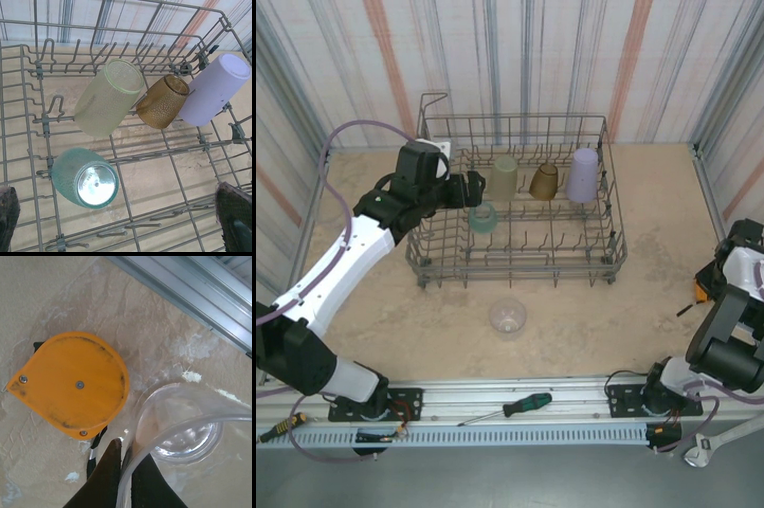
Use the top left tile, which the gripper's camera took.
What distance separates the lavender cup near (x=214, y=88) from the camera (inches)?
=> 13.6 in
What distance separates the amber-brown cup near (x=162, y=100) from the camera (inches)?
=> 13.2 in
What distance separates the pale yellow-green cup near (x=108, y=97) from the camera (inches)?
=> 10.7 in
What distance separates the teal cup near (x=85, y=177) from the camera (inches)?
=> 8.9 in
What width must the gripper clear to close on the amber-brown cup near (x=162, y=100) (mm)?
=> 65 mm
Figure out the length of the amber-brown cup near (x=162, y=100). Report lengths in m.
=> 0.098 m
